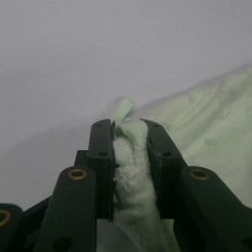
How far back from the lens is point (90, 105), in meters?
0.147 meters or so.
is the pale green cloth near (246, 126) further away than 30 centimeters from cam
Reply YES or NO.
NO.
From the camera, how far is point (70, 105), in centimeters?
Roughly 14.2 centimeters from the viewpoint.
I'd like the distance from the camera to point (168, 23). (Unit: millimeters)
Maybe 221 millimeters.
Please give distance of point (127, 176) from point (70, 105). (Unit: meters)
0.076 meters
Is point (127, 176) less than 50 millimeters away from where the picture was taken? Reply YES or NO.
NO.
